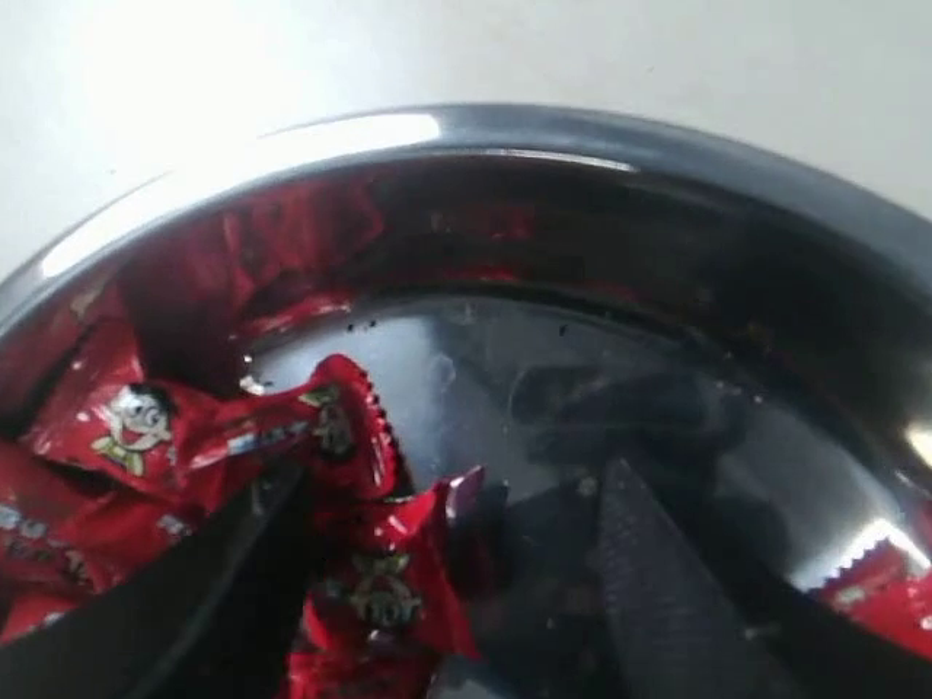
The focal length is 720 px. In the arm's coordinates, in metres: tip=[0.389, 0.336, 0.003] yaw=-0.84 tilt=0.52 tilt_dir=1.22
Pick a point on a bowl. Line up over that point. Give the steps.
Bowl: pixel (437, 140)
Spot straight below the gripper: (479, 496)
Gap right in the image ≈ 0.000 m
Gap up in the image ≈ 0.057 m
Image right, in the arm's axes = (cos(yaw), sin(yaw)) = (cos(-0.84), sin(-0.84)) = (0.667, -0.745)
Image up, in the arm's axes = (-sin(yaw), cos(yaw)) = (0.745, 0.667)
Move = gap right × image right + gap up × image up = 0.000 × (0.667, -0.745) + 0.057 × (0.745, 0.667) = (0.042, 0.038) m
New position = tip + move = (0.389, 0.336) + (0.042, 0.038) = (0.431, 0.374) m
Distance to move = √(0.042² + 0.038²) = 0.057 m
Lined up before the move (within 0.02 m)? 0.057 ≥ 0.02, so no
